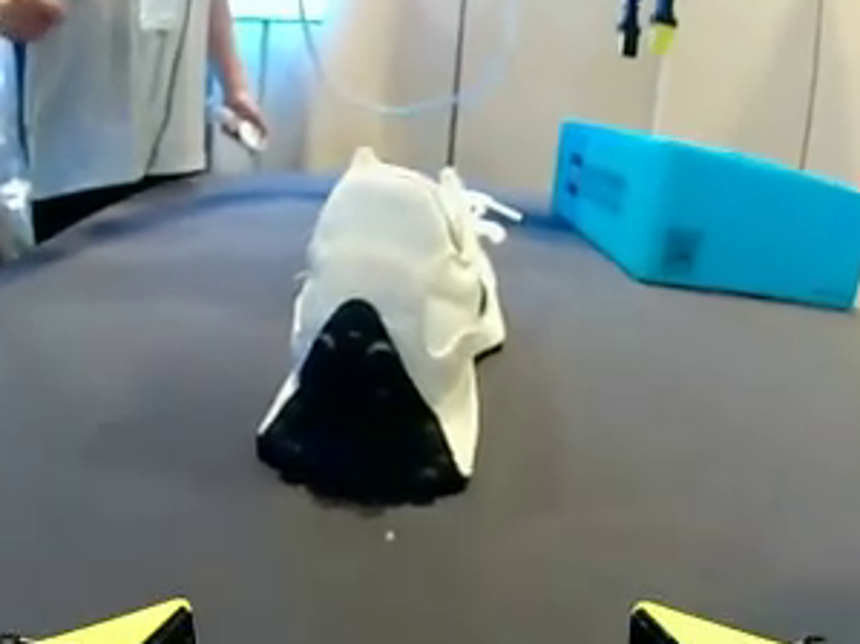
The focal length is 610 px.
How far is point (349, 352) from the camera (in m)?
0.207
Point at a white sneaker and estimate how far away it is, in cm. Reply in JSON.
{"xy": [389, 343], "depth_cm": 20.9}
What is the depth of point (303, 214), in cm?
71.4
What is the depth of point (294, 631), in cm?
17.5
